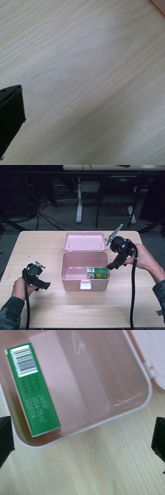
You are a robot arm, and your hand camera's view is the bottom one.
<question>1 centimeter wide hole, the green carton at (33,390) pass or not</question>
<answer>No.</answer>
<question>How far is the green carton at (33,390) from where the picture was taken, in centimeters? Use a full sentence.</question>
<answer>The green carton at (33,390) appears at a camera distance of 14.4 centimeters.</answer>
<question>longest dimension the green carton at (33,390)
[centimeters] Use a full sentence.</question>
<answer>The actual length of the green carton at (33,390) is close to 9.1 centimeters.</answer>
